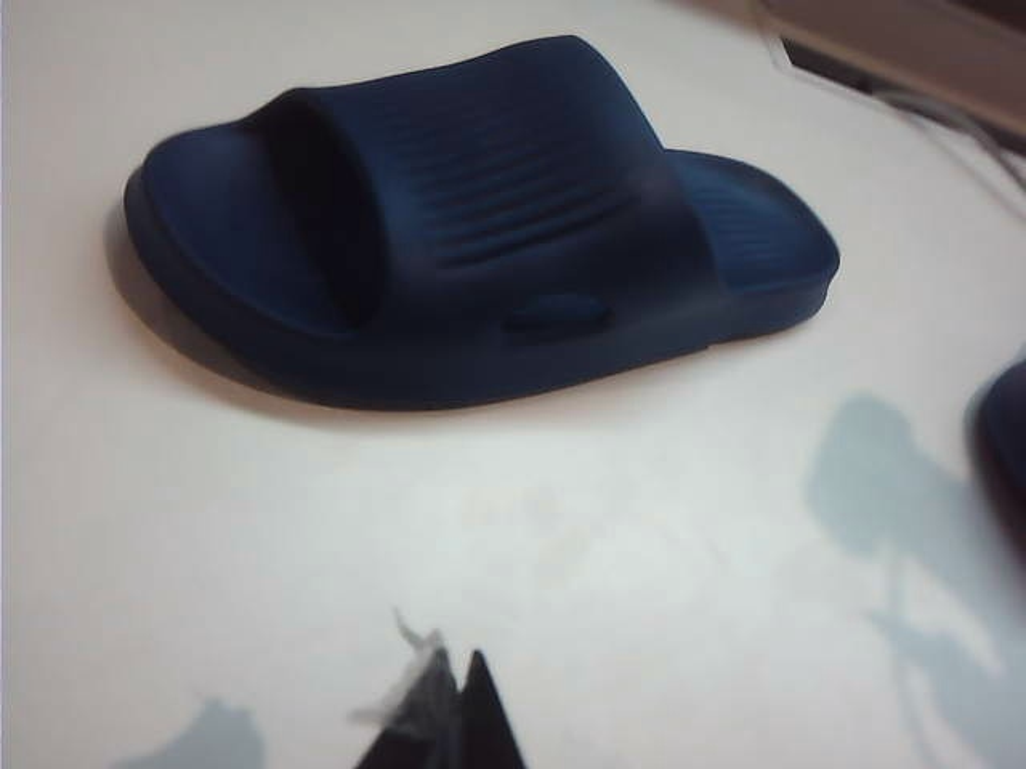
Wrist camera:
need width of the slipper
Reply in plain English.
The width across the slipper works out to 10.7 centimetres.
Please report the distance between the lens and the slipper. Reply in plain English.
From where the picture was taken, the slipper is about 20.2 centimetres away.
